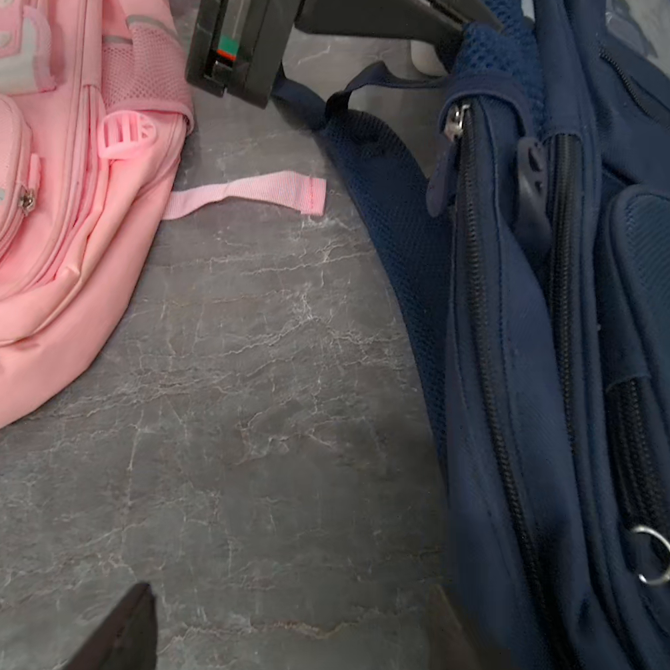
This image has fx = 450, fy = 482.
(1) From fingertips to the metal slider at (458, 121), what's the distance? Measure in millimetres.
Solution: 163 millimetres
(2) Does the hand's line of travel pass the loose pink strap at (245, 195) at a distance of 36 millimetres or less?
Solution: No
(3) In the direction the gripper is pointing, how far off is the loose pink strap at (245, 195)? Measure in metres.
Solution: 0.28 metres
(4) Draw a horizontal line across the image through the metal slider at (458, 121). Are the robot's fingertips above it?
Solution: No
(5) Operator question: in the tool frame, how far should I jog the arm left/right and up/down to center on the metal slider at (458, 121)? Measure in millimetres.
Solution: Right by 64 millimetres; up by 87 millimetres
